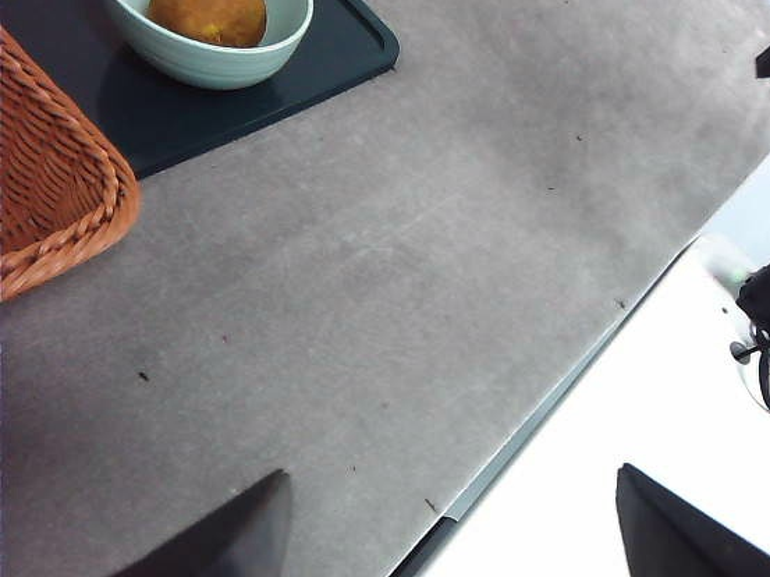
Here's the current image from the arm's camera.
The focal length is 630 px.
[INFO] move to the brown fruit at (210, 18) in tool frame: left: 143 mm, up: 112 mm and forward: 302 mm
